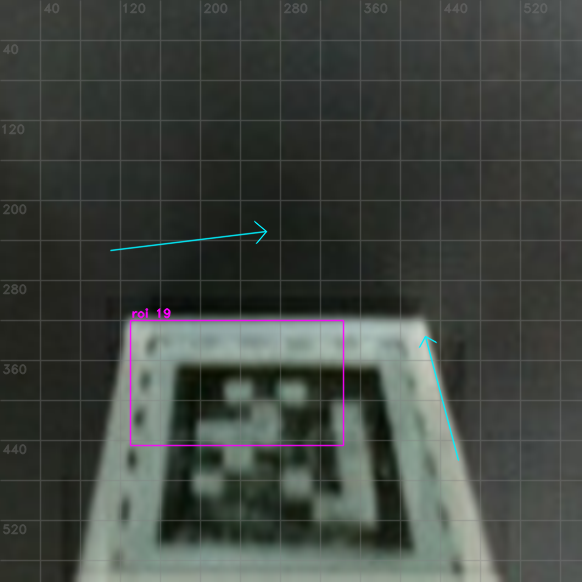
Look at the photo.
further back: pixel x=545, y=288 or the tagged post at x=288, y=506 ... pixel x=545, y=288
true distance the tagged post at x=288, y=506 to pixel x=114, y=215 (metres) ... 0.03
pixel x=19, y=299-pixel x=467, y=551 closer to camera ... pixel x=467, y=551
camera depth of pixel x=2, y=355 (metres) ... 0.09
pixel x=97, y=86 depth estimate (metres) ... 0.09
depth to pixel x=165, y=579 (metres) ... 0.06
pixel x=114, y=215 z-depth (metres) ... 0.09
